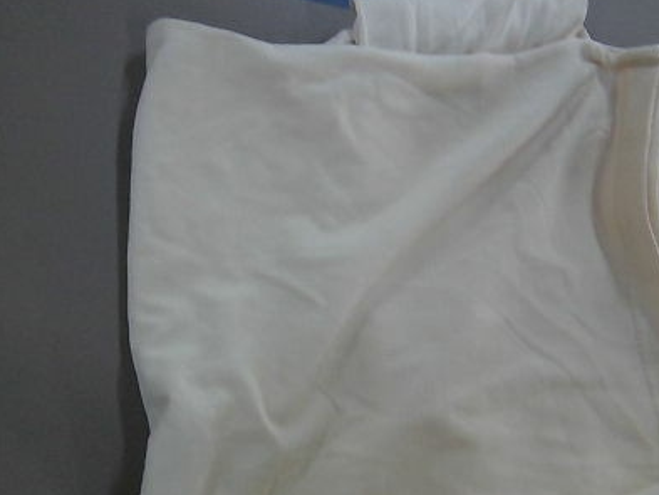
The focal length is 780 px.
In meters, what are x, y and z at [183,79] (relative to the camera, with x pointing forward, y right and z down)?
(0.324, -0.059, -0.068)

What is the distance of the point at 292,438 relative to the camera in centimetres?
29.9

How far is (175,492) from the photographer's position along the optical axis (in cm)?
28.5

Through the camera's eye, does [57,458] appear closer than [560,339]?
Yes

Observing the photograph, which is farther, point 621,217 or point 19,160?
point 621,217

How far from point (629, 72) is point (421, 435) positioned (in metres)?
0.221

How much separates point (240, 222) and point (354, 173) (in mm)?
52

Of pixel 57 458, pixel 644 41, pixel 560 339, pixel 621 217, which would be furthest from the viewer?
pixel 644 41

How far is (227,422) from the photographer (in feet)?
0.970

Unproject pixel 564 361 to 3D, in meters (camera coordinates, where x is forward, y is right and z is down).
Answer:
(0.353, 0.108, 0.053)

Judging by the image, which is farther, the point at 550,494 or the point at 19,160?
the point at 550,494

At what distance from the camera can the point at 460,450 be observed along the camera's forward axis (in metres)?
0.321

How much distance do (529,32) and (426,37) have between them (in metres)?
0.062

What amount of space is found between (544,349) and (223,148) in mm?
168

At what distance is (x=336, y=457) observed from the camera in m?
0.304

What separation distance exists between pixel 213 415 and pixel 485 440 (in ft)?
0.380

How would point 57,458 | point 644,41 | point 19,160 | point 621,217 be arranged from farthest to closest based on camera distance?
point 644,41 → point 621,217 → point 19,160 → point 57,458

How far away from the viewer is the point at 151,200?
1.023 ft

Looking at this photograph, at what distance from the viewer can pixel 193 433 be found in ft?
0.960

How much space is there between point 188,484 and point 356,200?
13.0 cm

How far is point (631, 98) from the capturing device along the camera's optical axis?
1.300 feet

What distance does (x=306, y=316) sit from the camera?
1.022 ft

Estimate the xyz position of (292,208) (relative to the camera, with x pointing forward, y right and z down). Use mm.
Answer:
(321, -15, -16)
